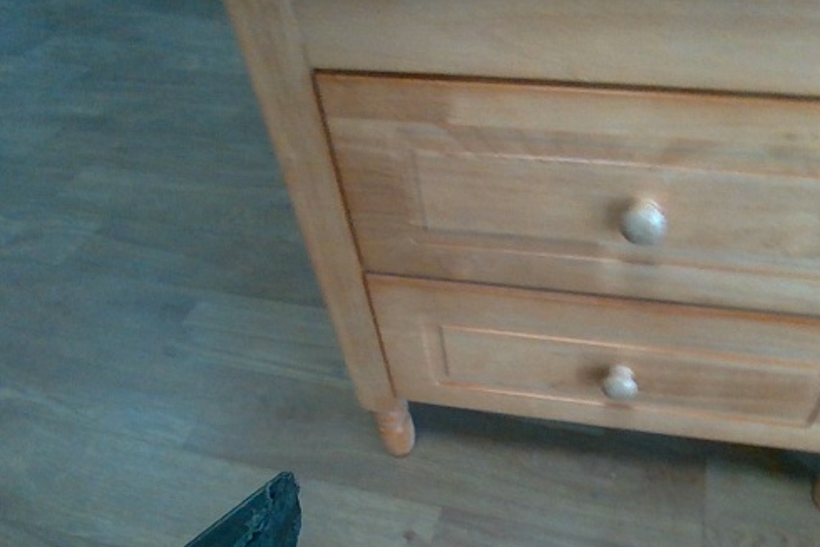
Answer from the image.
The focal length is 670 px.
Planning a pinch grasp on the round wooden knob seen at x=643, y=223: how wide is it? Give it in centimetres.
Looks like 2.5 centimetres.
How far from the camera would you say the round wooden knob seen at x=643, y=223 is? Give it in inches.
I'd say 14.7 inches.
